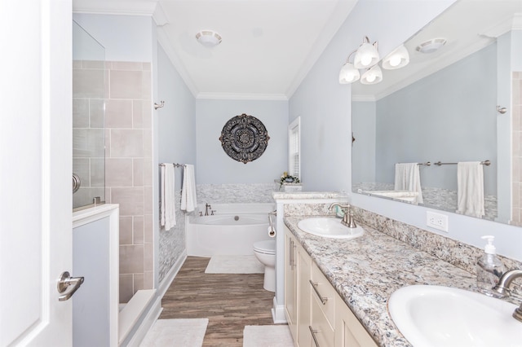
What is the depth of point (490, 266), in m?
0.71
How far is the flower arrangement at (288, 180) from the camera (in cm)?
362.5
